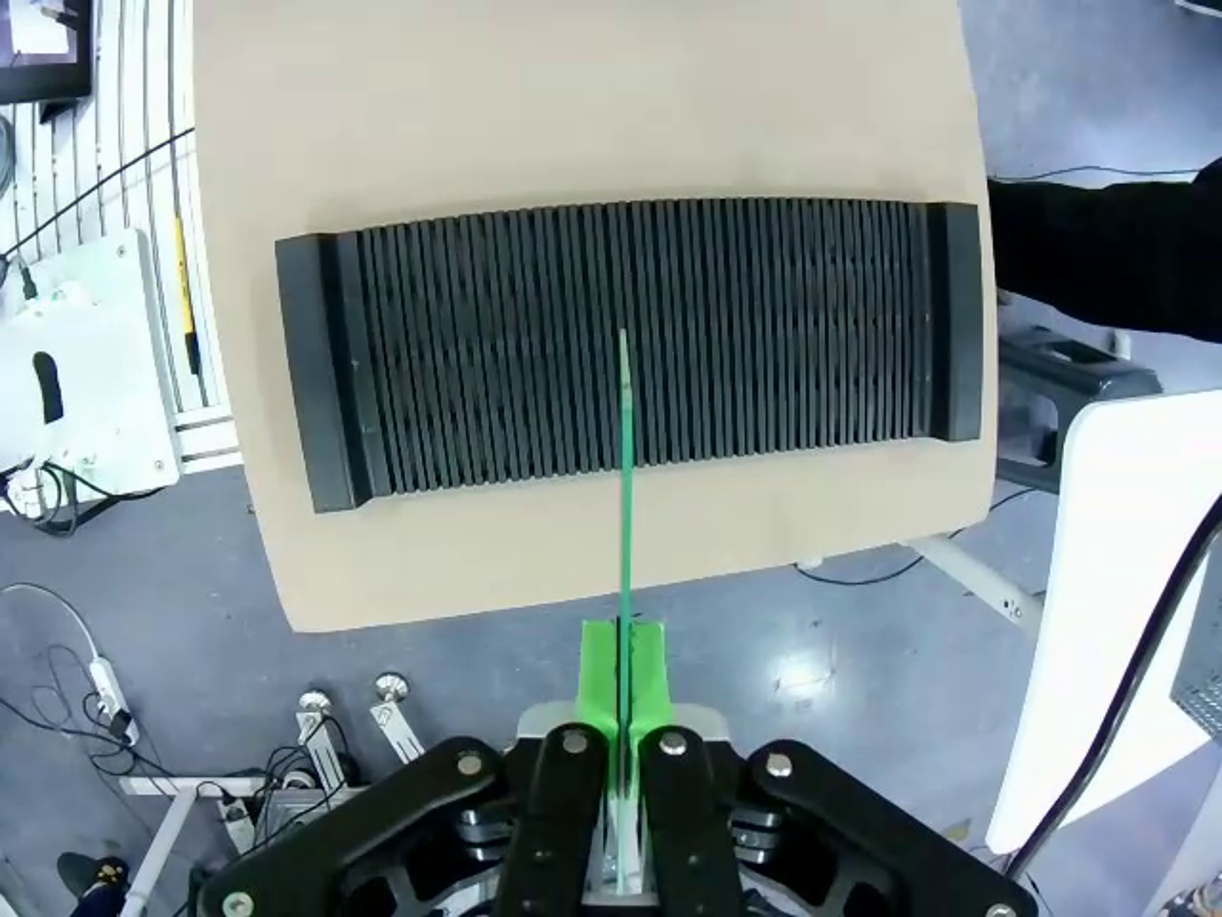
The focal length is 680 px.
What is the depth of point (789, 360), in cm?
45.9
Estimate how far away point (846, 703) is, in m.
1.700
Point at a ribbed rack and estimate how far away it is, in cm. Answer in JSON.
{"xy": [480, 365], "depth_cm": 43.3}
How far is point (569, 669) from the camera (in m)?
1.548
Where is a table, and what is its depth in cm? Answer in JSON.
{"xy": [575, 115], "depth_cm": 41.8}
